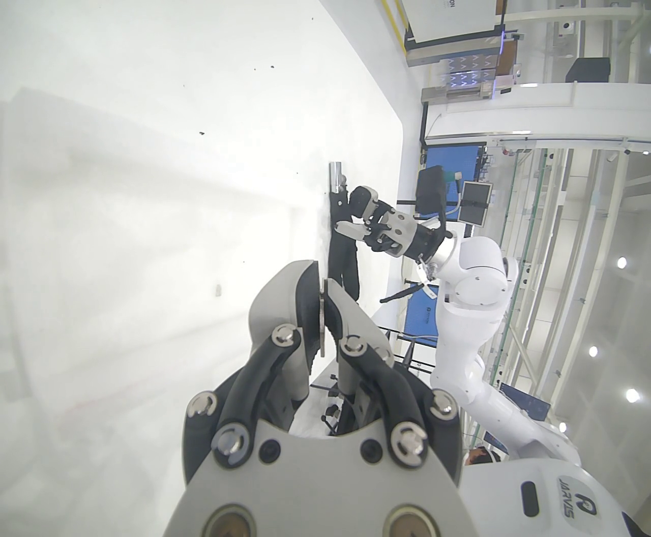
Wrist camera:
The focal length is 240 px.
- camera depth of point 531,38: 297.3 centimeters
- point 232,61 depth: 21.0 centimeters
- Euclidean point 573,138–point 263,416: 465.0 centimeters
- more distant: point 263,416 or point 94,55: point 94,55
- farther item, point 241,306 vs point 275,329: point 241,306
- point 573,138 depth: 281.2 centimeters
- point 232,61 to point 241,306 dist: 23.0 centimeters
